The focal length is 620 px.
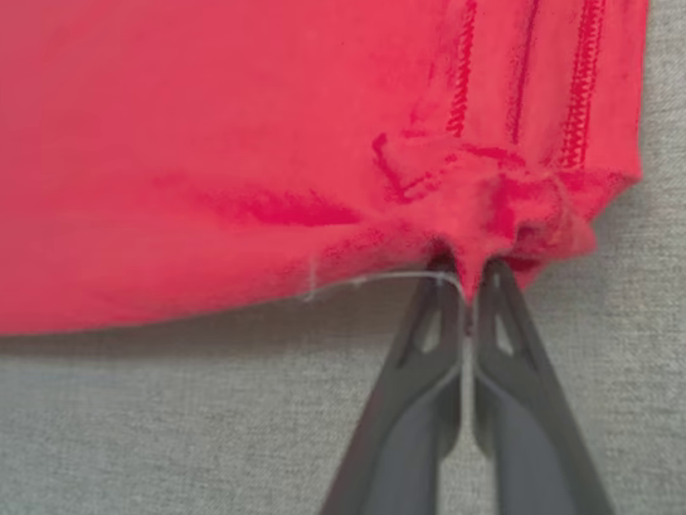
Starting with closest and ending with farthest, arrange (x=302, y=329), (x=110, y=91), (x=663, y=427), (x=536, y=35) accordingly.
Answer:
(x=663, y=427), (x=536, y=35), (x=302, y=329), (x=110, y=91)

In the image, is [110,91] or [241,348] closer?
[241,348]

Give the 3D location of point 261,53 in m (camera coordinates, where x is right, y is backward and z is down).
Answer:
(-0.026, -0.203, -0.066)

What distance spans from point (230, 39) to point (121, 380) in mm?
117

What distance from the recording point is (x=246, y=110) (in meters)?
0.195

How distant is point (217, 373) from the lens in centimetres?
18.9

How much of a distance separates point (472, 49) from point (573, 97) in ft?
0.096

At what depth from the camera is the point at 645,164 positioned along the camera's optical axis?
5.29 inches

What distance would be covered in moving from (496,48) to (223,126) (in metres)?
0.090

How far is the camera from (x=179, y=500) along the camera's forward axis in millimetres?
187

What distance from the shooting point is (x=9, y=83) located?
0.925 feet

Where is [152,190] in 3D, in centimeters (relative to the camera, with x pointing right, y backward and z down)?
(-5.8, -20.0, -2.1)

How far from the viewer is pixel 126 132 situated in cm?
22.1

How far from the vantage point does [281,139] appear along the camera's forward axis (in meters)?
0.182

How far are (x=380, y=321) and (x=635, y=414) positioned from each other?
2.61 inches

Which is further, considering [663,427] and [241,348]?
[241,348]

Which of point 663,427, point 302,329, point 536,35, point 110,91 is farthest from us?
point 110,91

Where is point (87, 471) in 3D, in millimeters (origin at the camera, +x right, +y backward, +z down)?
(-78, -210, 66)

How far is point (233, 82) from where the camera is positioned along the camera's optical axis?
203mm

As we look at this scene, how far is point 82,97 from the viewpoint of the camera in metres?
0.245

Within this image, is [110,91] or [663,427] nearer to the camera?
[663,427]

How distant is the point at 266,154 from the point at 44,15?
176mm

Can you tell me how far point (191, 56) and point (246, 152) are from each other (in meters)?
0.057
